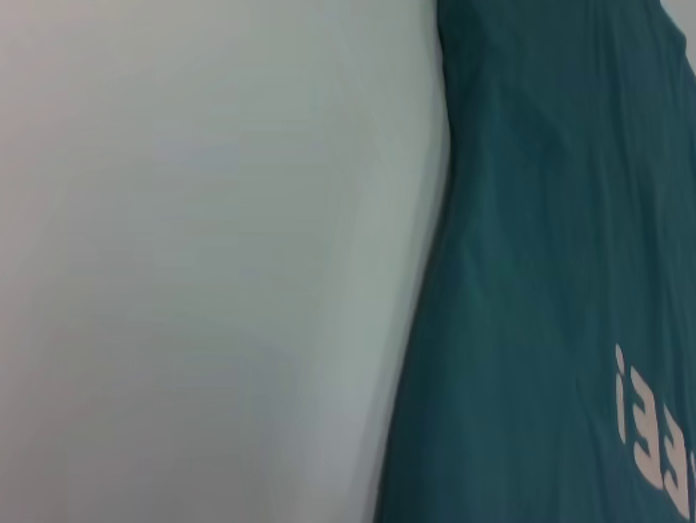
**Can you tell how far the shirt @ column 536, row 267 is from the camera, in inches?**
Around 12.9 inches.

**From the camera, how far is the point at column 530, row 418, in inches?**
About 11.2 inches.

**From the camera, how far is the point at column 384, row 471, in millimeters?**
213 millimeters from the camera.

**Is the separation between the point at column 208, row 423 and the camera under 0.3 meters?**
yep

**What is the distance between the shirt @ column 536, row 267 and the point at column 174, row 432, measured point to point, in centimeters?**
Looks like 20.4 centimeters.

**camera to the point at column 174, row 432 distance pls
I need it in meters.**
I'd estimate 0.157 meters.

